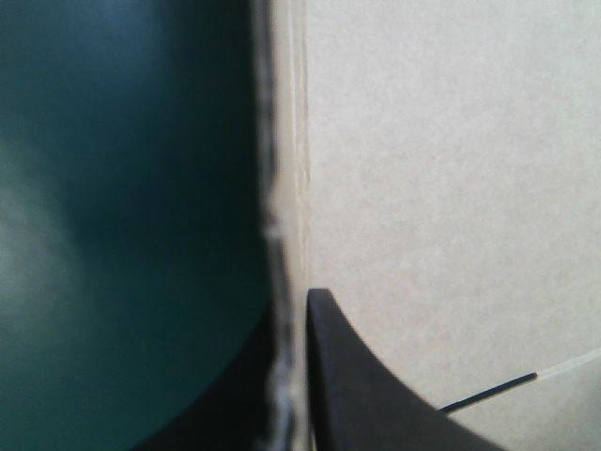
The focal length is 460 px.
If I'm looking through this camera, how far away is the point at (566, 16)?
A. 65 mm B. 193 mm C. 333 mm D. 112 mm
B
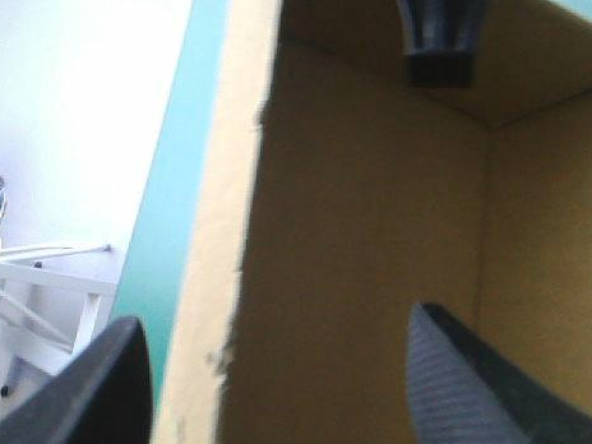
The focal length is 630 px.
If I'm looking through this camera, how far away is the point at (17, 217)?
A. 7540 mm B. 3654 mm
B
